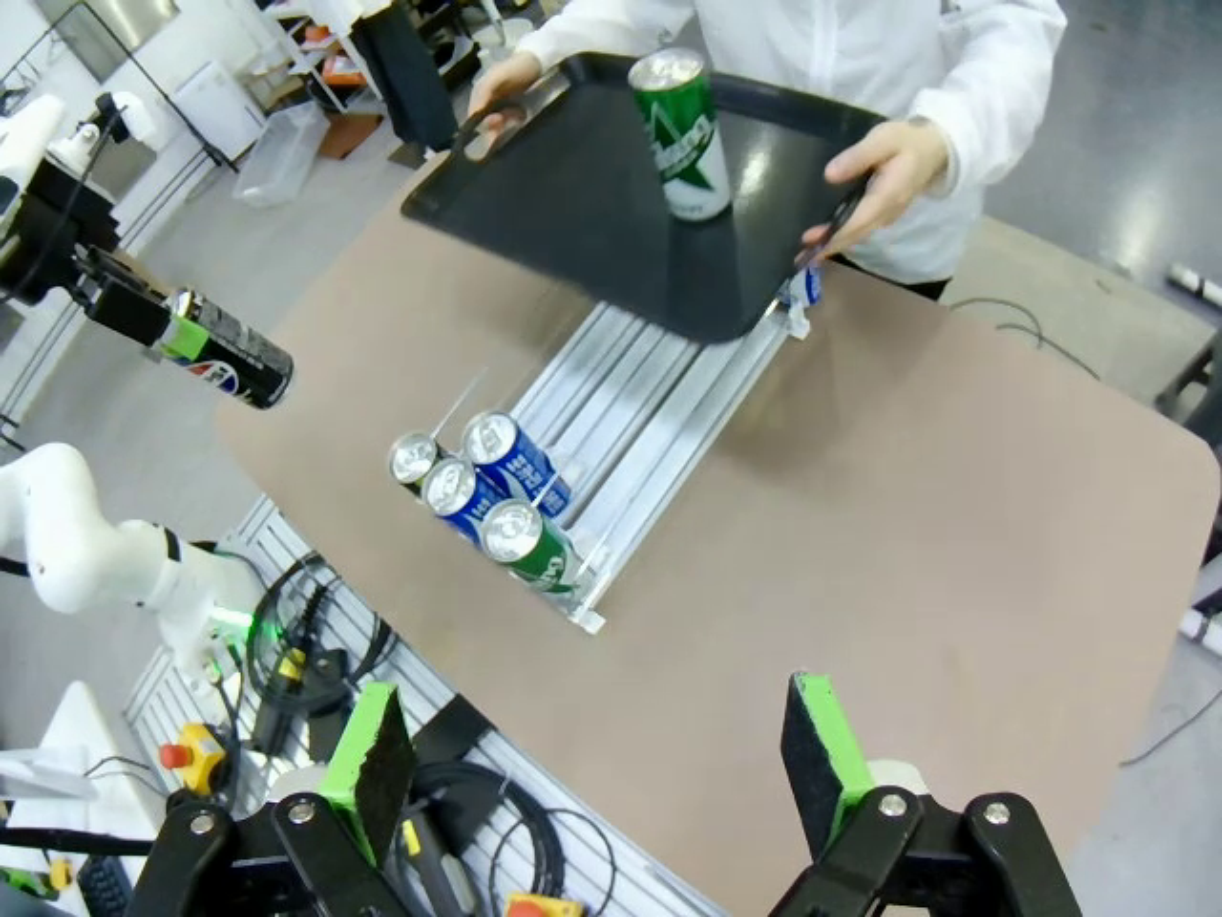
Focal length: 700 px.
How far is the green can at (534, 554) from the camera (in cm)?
54.2
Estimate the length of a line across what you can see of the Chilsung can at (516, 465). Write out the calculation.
Real size ≈ 4.8 cm
Endpoints: (498, 483), (536, 446)
Apparent size = sqrt((536 - 498)^2 + (483 - 446)^2) = 53 px
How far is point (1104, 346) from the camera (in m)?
1.463
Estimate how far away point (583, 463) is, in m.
0.699
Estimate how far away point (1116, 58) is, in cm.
185.6
